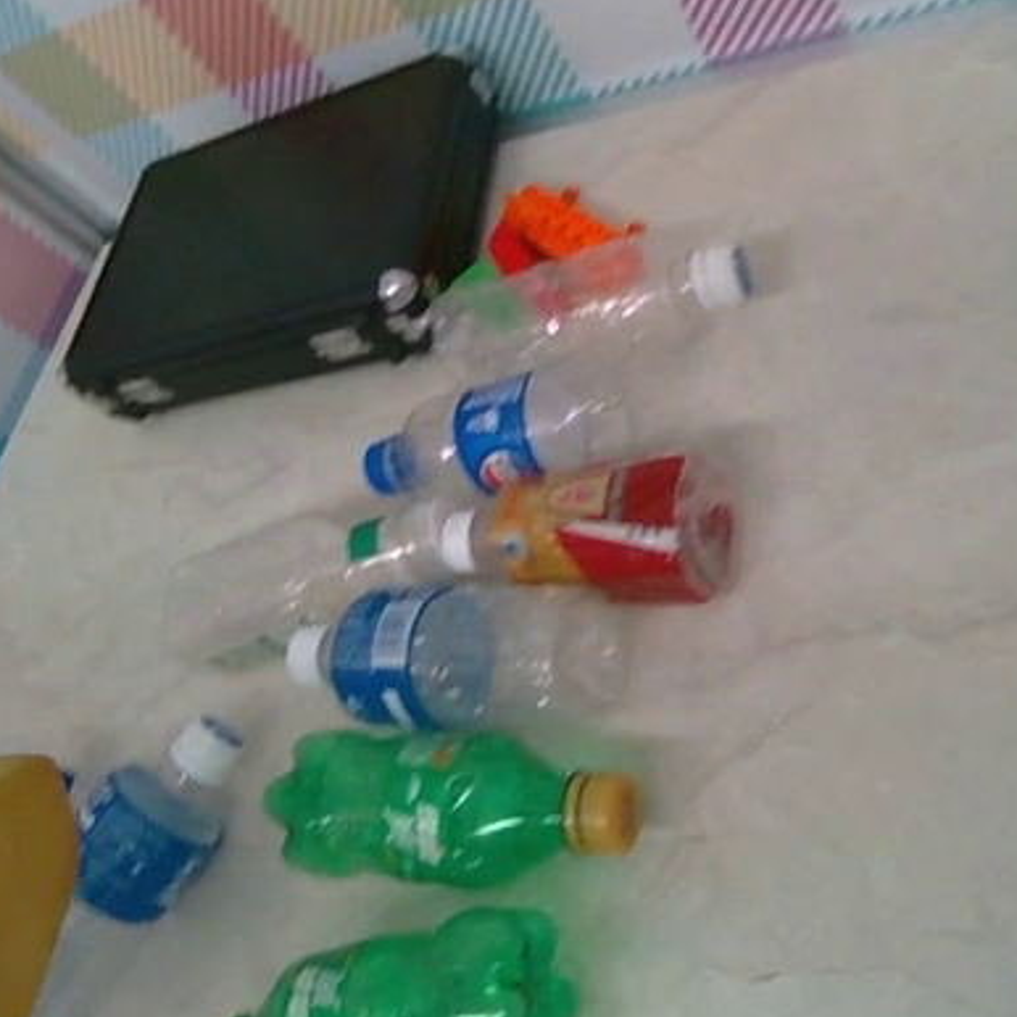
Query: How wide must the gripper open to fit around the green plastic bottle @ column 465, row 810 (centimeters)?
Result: The span of the green plastic bottle @ column 465, row 810 from edge to edge is 5.5 cm.
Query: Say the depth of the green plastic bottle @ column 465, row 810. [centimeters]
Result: The distance from the camera to the green plastic bottle @ column 465, row 810 is 39.7 cm.
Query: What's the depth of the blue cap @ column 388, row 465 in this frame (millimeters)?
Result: The z-distance from the camera to the blue cap @ column 388, row 465 is 538 mm.
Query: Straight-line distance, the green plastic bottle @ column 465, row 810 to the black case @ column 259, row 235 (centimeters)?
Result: The Euclidean distance from the green plastic bottle @ column 465, row 810 to the black case @ column 259, row 235 measures 40.6 cm.
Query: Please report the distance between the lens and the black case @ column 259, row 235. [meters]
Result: The range from the camera to the black case @ column 259, row 235 is 0.659 m.
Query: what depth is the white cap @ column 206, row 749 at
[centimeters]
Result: The camera sees the white cap @ column 206, row 749 at a depth of 49.3 cm.
